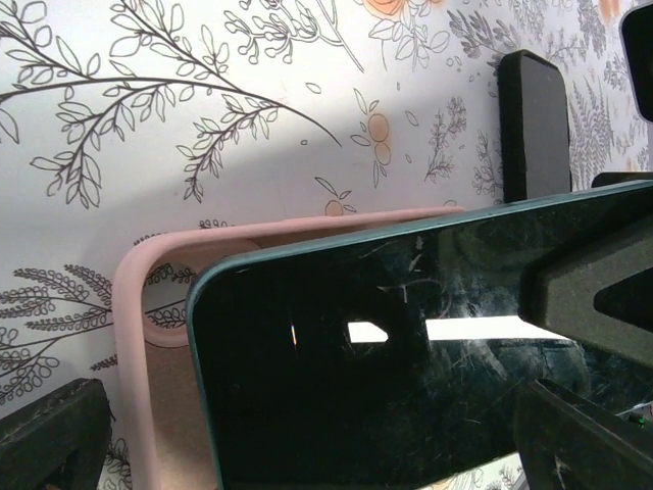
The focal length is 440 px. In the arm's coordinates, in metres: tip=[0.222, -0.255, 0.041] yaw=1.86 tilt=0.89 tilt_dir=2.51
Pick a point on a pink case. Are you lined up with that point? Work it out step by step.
Pink case: at (166, 434)
Where the gripper would land if lowered straight down: (295, 398)
Offset right in the image ≈ -0.016 m
Offset up in the image ≈ -0.011 m
Image right, in the arm's axes = (cos(yaw), sin(yaw)) = (cos(1.86), sin(1.86)) = (-0.285, 0.958)
Image up, in the arm's axes = (-sin(yaw), cos(yaw)) = (-0.958, -0.285)
Move = offset right × image right + offset up × image up = -0.016 × (-0.285, 0.958) + (-0.011) × (-0.958, -0.285) = (0.015, -0.012) m
New position = tip + move = (0.222, -0.255) + (0.015, -0.012) = (0.237, -0.267) m
Distance to move = √(0.015² + (-0.012)²) = 0.019 m
Lined up (within 0.02 m)? 0.019 < 0.02, so yes
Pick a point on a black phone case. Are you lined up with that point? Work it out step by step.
Black phone case: at (514, 163)
Where the gripper would land if lowered straight down: (295, 398)
Offset right in the image ≈ 0.180 m
Offset up in the image ≈ 0.085 m
Image right, in the arm's axes = (cos(yaw), sin(yaw)) = (cos(1.86), sin(1.86)) = (-0.285, 0.958)
Image up, in the arm's axes = (-sin(yaw), cos(yaw)) = (-0.958, -0.285)
Move = offset right × image right + offset up × image up = 0.180 × (-0.285, 0.958) + 0.085 × (-0.958, -0.285) = (-0.133, 0.148) m
New position = tip + move = (0.222, -0.255) + (-0.133, 0.148) = (0.089, -0.107) m
Distance to move = √((-0.133)² + 0.148²) = 0.199 m
Lined up (within 0.02 m)? 0.199 ≥ 0.02, so no
